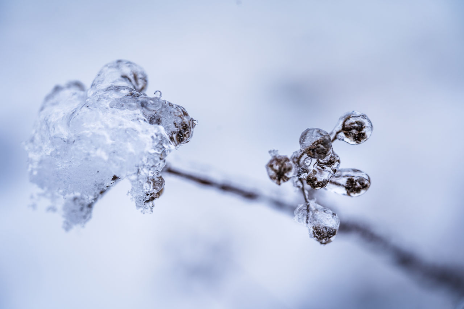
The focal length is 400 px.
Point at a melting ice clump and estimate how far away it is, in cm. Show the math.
Position in the image: (104, 140)
Edges: (34, 182), (172, 103)
Size in the image = sqrt((172 - 34)**2 + (182 - 103)**2) = 159 px
Actual size ~ 2.1 cm
Distance = focal length * actual size / size in the image = 400 * 2.1 / 159 = 5.3 cm
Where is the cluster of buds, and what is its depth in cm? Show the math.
Position in the image: (322, 171)
Edges: (309, 234), (348, 112)
Size in the image = sqrt((348 - 309)**2 + (234 - 112)**2) = 128 px
Actual size ~ 1.6 cm
Distance = focal length * actual size / size in the image = 400 * 1.6 / 128 = 5.0 cm
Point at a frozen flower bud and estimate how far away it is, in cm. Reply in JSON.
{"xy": [119, 77], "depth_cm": 5.7}
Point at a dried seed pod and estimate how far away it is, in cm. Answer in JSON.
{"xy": [170, 119], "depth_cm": 5.1}
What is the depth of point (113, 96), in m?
0.05
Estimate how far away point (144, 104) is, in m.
0.05
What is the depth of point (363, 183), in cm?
5.1
